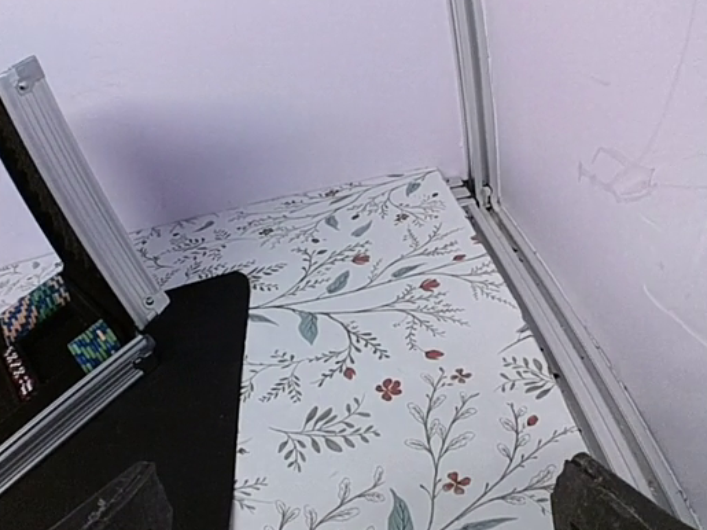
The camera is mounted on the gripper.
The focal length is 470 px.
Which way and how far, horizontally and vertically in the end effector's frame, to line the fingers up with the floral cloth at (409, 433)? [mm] right by 30 millimeters / down by 112 millimeters
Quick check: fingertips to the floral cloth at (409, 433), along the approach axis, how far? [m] 0.121 meters
